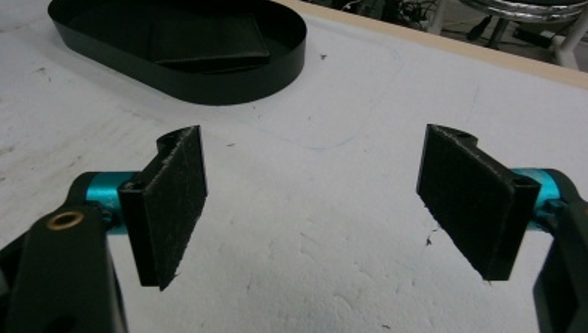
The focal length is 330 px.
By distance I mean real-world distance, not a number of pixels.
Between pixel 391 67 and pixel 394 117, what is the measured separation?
2.98 inches

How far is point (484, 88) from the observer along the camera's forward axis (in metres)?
0.294

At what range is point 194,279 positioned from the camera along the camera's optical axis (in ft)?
0.562

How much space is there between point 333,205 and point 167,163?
0.137m

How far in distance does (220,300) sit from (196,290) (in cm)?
1.4

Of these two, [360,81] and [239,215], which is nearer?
[239,215]

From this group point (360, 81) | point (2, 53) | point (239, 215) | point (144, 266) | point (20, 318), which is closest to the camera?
point (20, 318)

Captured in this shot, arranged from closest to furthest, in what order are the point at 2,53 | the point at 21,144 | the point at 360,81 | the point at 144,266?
1. the point at 144,266
2. the point at 21,144
3. the point at 360,81
4. the point at 2,53

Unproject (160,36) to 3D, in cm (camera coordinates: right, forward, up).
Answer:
(-13.4, 31.9, 13.0)

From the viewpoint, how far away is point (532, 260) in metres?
0.183

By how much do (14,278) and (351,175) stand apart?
0.609ft

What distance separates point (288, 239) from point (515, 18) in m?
0.923

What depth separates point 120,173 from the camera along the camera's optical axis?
0.285ft

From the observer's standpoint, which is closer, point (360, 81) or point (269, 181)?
point (269, 181)

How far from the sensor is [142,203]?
71 millimetres

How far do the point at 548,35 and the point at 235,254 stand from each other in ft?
6.849

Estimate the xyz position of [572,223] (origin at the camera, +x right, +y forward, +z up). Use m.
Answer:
(0.058, 0.069, -0.012)

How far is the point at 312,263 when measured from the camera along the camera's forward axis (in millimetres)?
179

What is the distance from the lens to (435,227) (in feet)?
0.643

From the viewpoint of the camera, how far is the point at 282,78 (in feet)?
0.920

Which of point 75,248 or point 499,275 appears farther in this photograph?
point 499,275

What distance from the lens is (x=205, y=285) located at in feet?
0.556

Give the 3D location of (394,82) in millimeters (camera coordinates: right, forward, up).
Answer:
(92, 299, 77)
